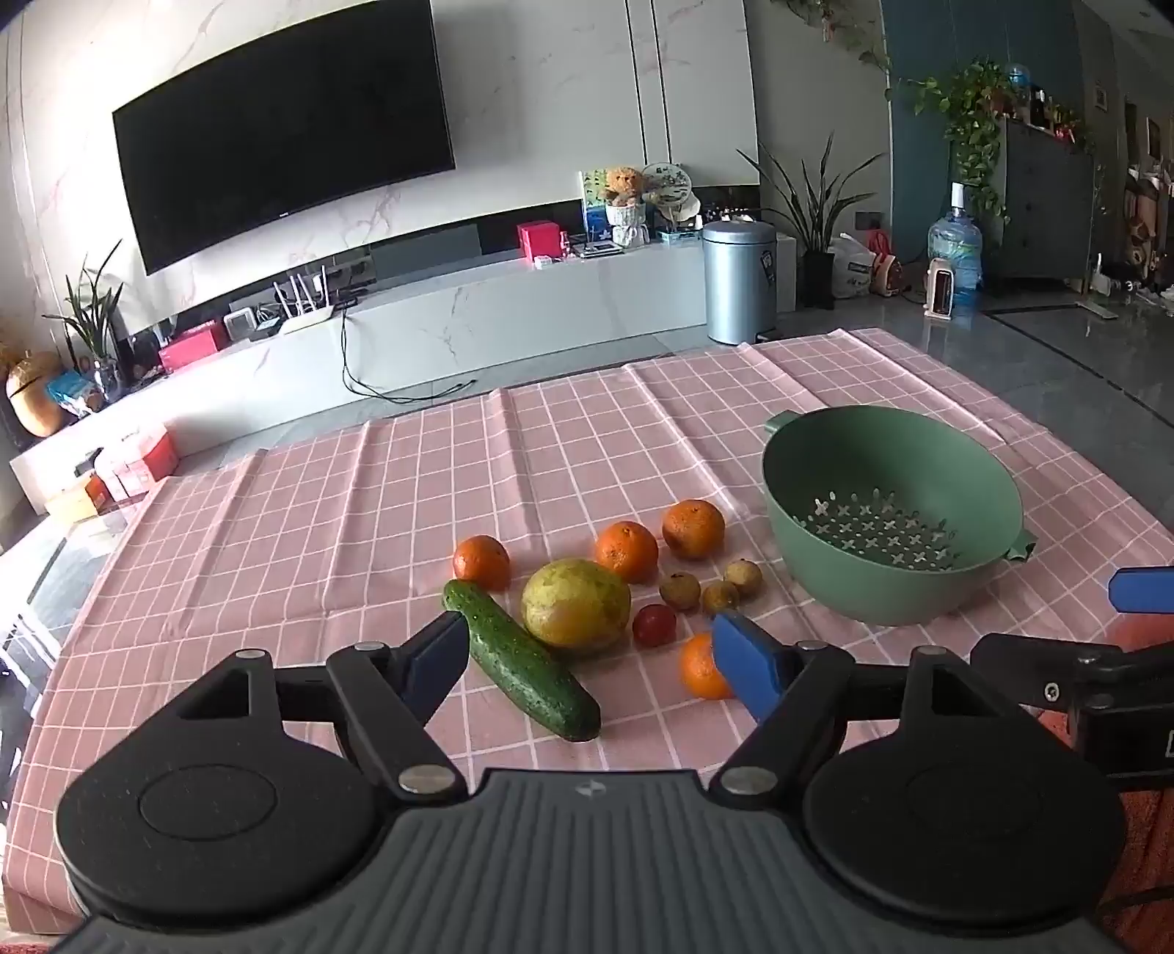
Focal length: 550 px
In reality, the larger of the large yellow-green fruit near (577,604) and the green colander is the green colander.
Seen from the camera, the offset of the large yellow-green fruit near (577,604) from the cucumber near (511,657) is 3.8 cm to the right, 3.1 cm up and 0.9 cm forward.
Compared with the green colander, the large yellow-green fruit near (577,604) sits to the left in the photo.
